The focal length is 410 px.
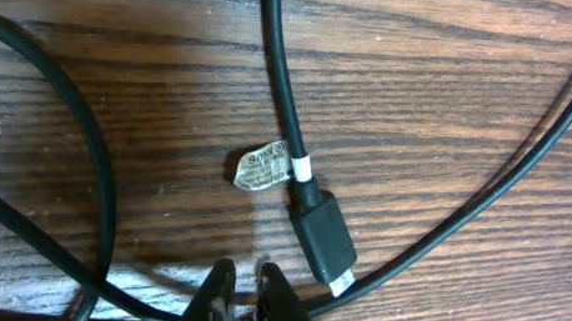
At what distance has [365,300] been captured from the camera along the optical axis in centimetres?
12.5

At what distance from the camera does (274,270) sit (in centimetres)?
8.9

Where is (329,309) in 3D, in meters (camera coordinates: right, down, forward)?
(0.012, 0.043, 0.120)

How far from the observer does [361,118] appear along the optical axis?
0.10 metres

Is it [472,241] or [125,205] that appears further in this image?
[472,241]

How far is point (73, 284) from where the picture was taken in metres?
0.09

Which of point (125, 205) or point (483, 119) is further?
point (483, 119)

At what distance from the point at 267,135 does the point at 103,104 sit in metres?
0.04

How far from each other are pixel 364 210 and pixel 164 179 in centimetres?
5.4

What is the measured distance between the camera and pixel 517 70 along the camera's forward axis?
0.12 metres

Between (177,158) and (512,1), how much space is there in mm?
94

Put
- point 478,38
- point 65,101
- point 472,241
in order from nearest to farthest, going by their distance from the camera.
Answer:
point 65,101, point 478,38, point 472,241

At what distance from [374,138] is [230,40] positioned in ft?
0.15

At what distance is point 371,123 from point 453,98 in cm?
2.5

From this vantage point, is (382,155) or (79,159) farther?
(382,155)

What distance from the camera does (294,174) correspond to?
10.1 cm

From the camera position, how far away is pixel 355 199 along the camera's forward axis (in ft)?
0.36

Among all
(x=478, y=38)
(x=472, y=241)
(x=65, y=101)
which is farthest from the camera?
(x=472, y=241)

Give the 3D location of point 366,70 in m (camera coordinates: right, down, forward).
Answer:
(0.019, -0.022, 0.099)

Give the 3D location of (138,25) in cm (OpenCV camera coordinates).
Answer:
(-3.0, -2.7, 7.9)

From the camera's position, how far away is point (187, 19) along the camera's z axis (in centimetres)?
8.2

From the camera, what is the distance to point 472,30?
10.6 cm

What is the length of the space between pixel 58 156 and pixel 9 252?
0.03 metres
